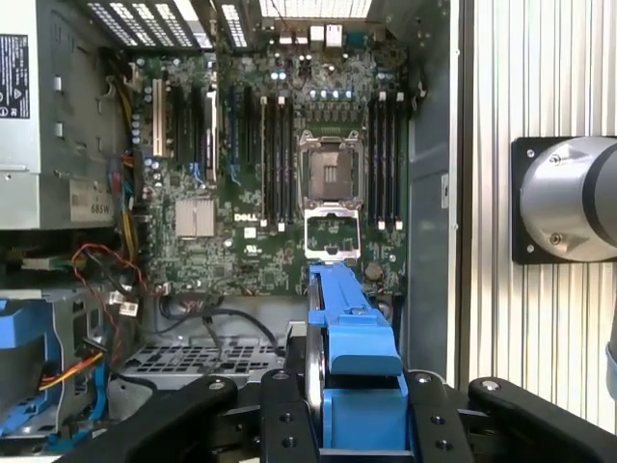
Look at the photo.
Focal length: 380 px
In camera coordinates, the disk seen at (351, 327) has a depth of 0.106 m.
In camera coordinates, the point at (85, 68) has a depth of 0.355 m.
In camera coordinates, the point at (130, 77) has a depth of 0.399 m.
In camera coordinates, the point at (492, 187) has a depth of 0.478 m.
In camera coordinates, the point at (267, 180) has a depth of 0.442 m.
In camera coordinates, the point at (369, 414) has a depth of 0.092 m.
